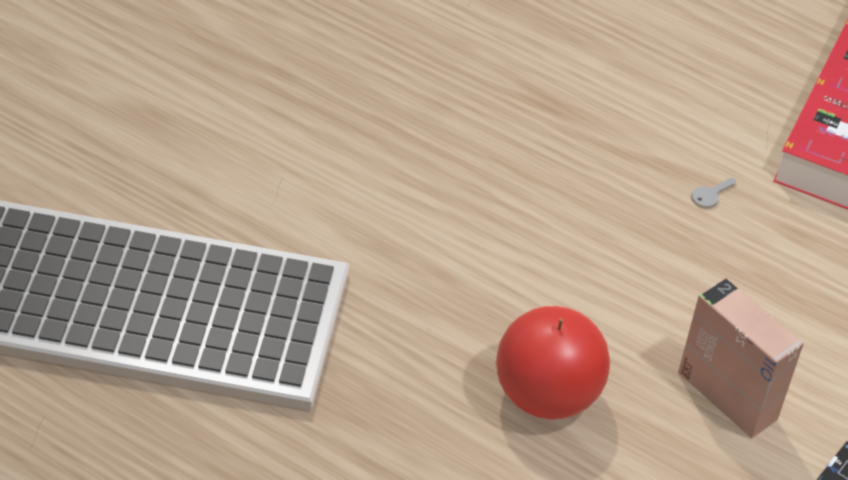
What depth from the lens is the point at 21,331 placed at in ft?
4.496

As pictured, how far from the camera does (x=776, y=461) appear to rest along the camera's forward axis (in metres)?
1.362

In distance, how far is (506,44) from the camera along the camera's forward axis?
5.336 ft

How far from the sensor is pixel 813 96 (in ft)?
5.113

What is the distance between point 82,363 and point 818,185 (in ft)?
1.905

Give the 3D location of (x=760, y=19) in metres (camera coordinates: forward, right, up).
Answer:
(1.669, 0.286, 0.187)

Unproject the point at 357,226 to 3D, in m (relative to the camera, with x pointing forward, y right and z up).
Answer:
(1.480, -0.050, 0.010)

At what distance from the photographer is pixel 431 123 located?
1.559 meters

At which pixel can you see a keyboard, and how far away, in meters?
(166, 305), 1.395 meters

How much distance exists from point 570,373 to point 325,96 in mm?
367

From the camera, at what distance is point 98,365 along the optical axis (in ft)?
4.480

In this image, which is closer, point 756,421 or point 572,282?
point 756,421

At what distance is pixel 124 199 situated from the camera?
1482mm

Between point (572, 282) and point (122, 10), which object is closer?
point (572, 282)

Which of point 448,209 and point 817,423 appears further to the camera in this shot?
point 448,209

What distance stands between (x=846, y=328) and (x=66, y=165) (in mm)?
599

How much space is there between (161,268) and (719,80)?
1.636 feet

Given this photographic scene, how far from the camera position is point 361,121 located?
155.5 centimetres
